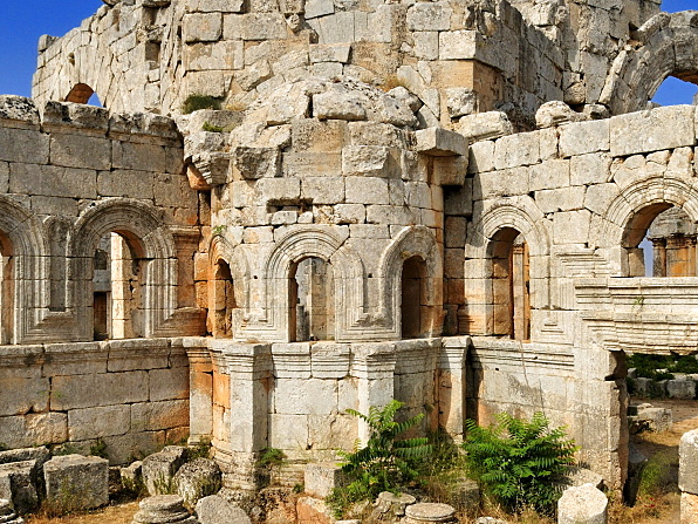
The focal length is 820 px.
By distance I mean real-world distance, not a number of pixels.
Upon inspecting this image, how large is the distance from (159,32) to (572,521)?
1081cm

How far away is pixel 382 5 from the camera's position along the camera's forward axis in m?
12.7

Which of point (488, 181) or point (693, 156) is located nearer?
point (693, 156)

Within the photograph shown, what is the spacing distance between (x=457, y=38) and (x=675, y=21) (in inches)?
216

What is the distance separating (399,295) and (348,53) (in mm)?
4124

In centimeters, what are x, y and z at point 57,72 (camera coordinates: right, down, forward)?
(-616, -402, 1775)

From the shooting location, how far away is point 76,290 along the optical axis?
1121cm

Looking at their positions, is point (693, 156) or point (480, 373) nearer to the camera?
point (693, 156)

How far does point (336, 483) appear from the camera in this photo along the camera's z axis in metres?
9.73

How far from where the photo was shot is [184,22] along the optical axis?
518 inches

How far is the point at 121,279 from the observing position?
45.3ft

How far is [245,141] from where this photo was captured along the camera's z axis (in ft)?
36.4

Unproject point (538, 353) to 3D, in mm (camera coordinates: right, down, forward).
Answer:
(2487, 1200, 10733)

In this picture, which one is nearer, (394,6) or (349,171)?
(349,171)

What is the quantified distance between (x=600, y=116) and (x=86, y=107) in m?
6.92

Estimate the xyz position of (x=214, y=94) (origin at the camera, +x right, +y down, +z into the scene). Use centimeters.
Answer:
(-208, -260, 1293)

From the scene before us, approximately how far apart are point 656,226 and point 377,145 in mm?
13686

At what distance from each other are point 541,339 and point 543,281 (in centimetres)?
76

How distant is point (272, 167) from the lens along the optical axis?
10652 millimetres

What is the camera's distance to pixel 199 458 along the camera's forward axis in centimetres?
1115

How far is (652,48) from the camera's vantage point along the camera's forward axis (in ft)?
49.3
